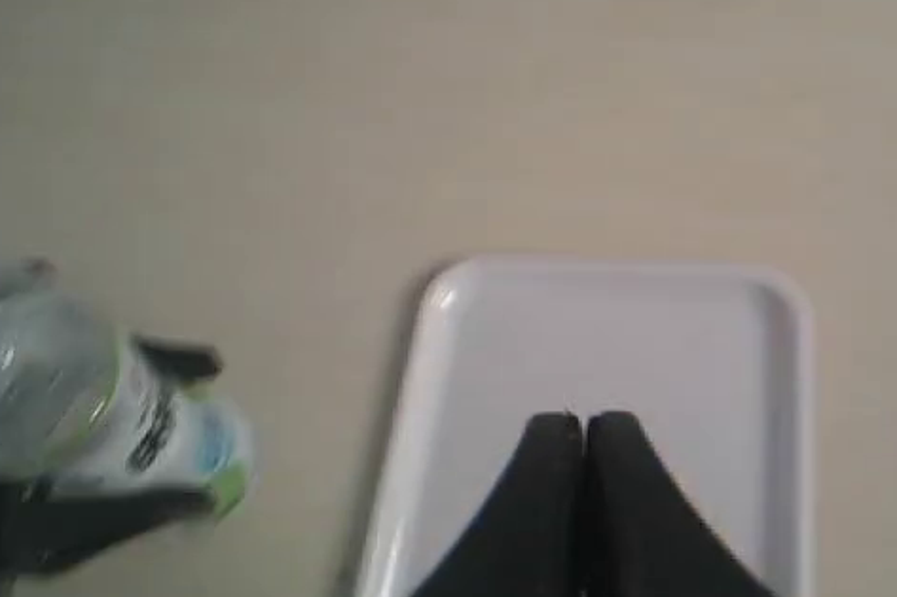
The lateral correction needed for the tray at (702, 345) is to the right.
Measured along the approach axis, the fingertips are short of the tray at (702, 345) by 294 millimeters.
Relative to my fingers, the bottle at (86, 402) is on my left.
Counting only the direction the gripper points, the bottle at (86, 402) is ahead of the jaw tips by 201 millimeters.
